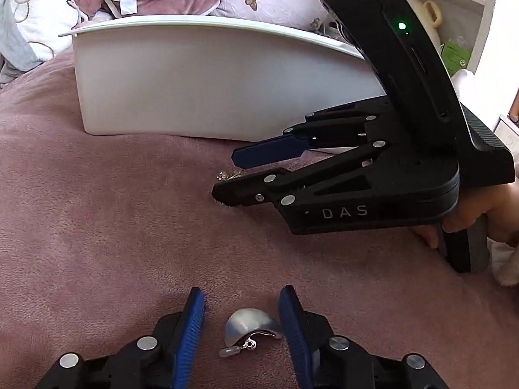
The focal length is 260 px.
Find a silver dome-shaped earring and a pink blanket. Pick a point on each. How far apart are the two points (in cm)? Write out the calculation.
Silver dome-shaped earring: at (251, 327), depth ~ 10.4 cm
Pink blanket: at (43, 212), depth ~ 11.7 cm
Gap across the image ~ 12.5 cm
Depth gap = 11.7 - 10.4 = 1.3 cm
Straight-line distance = sqrt(gap across the image**2 + depth gap**2) = sqrt(12.5**2 + 1.3**2) = 12.6 cm
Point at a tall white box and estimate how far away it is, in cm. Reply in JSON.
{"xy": [192, 84], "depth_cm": 17.3}
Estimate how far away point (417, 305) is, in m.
0.123
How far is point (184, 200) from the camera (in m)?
0.159
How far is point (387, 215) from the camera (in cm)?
9.6
